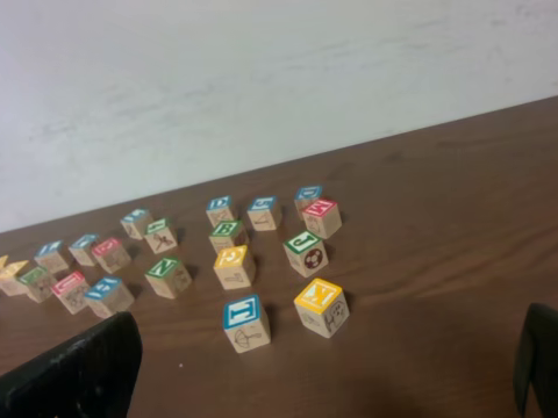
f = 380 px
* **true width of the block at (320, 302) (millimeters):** 41
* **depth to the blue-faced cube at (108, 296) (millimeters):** 378
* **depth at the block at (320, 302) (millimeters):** 297
